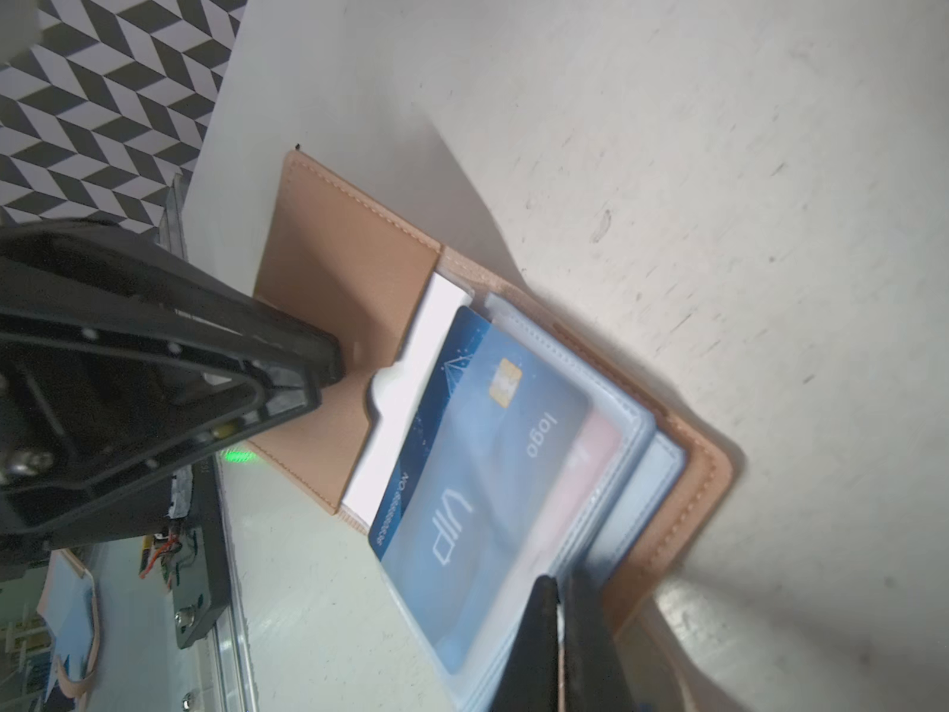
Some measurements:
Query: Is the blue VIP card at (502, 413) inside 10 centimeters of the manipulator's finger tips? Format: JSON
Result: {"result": true}
